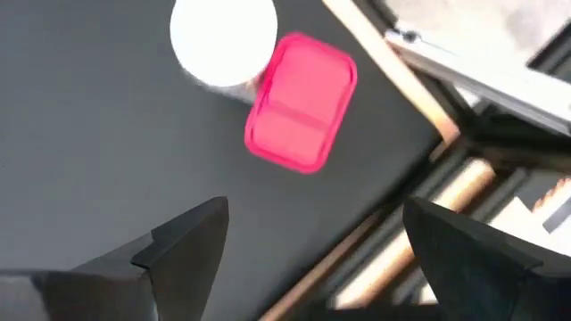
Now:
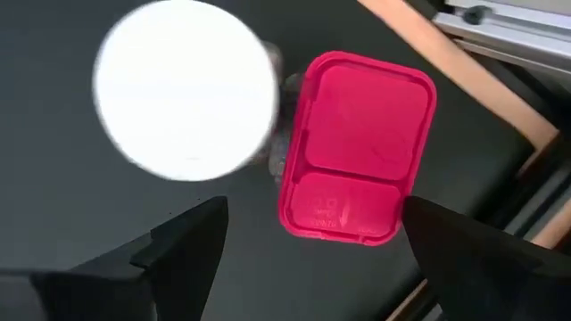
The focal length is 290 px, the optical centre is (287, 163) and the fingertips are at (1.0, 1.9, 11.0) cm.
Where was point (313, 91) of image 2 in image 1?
[280, 58]
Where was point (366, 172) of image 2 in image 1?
[305, 112]
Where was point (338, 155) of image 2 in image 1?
[289, 99]
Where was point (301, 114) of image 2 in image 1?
[269, 71]
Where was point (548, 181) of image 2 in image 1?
[442, 165]
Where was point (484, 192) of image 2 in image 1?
[406, 167]
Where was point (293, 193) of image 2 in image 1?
[257, 120]
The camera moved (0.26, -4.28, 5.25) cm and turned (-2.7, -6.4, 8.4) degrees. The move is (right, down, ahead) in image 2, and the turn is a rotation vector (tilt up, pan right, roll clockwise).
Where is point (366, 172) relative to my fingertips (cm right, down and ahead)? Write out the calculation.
Match in image 1: (305, 112)
Lens distortion: small
Without the rotation = (305, 112) rotated by (2.7, 6.4, -8.4) degrees = (329, 93)
Shift in y = 93 - 172 = -79 px
Pixels from centre = 93 - 163 = -70 px
Depth = (focal length × move down - pixels from centre × move ahead) / shift = (290 × (-4.28) - (-70) × 5.25) / (-79) = (-1241.2 - (-367.5)) / (-79) = -873.7 / (-79) = 11.1 cm
Right of the camera = (x - centre x) × depth / focal length = (366 - 287) × 11.1 / 290 = 3.0 cm
Down from the camera = (y - centre y) × depth / focal length = (172 - 163) × 11.1 / 290 = 0.3 cm
Offset = (right, down, depth) - fingertips = (3.0, 0.3, 11.1) - (1.0, 1.9, 11.0) = (2.0, -1.6, 0.1) cm
Between the fingers? maybe
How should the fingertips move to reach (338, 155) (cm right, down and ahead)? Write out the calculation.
Match in image 1: (289, 99)
Lens distortion: small
Without the rotation = (289, 99) rotated by (2.7, 6.4, -8.4) degrees = (311, 82)
Shift in y = 82 - 155 = -73 px
Pixels from centre = 82 - 163 = -81 px
Depth = (focal length × move down - pixels from centre × move ahead) / shift = (290 × (-4.28) - (-81) × 5.25) / (-73) = (-1241.2 - (-425.25)) / (-73) = -815.95 / (-73) = 11.2 cm
Right of the camera = (x - centre x) × depth / focal length = (338 - 287) × 11.2 / 290 = 2.0 cm
Down from the camera = (y - centre y) × depth / focal length = (155 - 163) × 11.2 / 290 = -0.3 cm
Offset = (right, down, depth) - fingertips = (2.0, -0.3, 11.2) - (1.0, 1.9, 11.0) = (1.0, -2.2, 0.2) cm
Between the fingers? no
